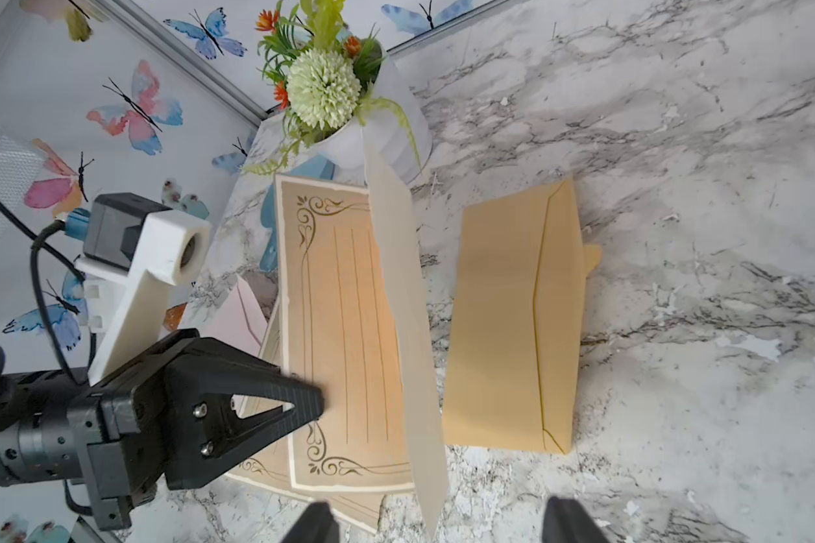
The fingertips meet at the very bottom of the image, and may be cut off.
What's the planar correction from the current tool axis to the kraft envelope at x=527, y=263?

Right: 7.9 cm / down: 6.1 cm.

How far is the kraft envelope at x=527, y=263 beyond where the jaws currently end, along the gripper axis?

26.6 cm.

